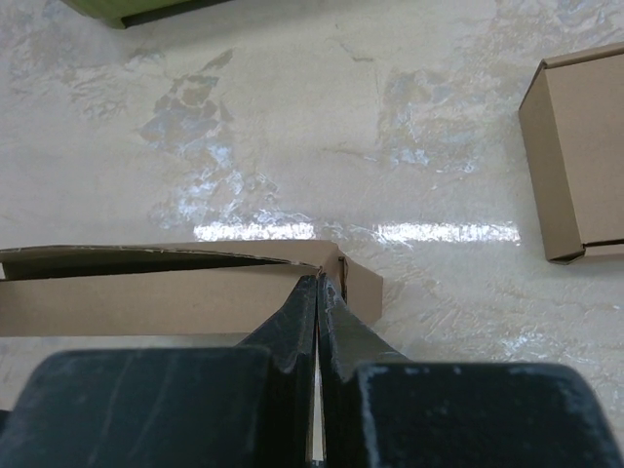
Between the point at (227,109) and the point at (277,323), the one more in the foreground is the point at (277,323).
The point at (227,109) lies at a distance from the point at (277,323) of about 11 inches.
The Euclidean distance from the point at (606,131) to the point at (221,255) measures 8 inches.
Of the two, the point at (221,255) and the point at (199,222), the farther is the point at (199,222).
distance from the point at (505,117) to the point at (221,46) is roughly 10 inches
